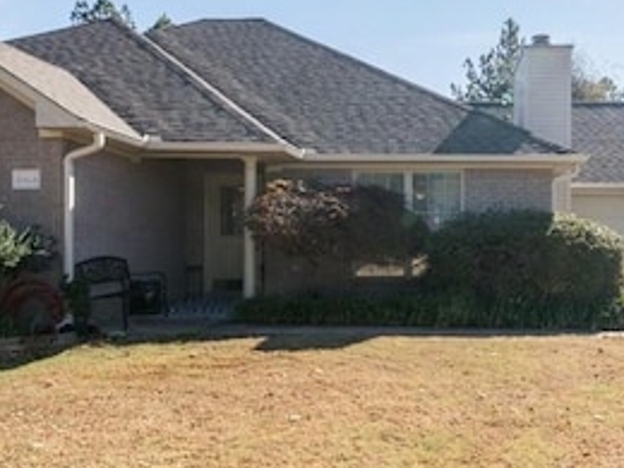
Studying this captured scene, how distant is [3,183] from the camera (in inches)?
439

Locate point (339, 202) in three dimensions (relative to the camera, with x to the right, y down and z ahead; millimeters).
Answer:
(486, -534, 13124)

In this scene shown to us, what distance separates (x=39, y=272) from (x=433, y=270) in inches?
261

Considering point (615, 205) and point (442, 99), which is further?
point (615, 205)

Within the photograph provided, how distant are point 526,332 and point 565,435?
6.22 m

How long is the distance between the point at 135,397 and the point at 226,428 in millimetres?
1556

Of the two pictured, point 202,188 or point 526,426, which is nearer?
point 526,426

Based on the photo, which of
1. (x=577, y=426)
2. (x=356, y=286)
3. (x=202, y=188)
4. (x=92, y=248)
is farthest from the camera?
(x=202, y=188)

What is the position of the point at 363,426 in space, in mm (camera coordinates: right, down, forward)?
(430, 1595, 6217)

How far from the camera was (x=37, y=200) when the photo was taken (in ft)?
36.5

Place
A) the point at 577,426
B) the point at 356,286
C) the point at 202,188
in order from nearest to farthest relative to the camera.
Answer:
the point at 577,426 → the point at 356,286 → the point at 202,188

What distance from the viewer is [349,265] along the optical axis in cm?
1412

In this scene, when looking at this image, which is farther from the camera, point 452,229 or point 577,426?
point 452,229

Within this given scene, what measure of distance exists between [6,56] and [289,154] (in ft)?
15.6

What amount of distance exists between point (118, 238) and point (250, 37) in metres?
7.99

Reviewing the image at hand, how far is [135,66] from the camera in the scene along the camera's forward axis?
1522cm

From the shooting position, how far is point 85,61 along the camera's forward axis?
50.3ft

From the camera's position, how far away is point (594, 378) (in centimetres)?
824

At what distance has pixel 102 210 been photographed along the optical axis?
12517 millimetres

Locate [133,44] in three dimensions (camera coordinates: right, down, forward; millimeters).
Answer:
(-3769, -3993, 16056)

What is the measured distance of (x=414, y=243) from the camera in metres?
13.7

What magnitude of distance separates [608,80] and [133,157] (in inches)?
1443

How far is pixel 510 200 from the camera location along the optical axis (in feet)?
48.2
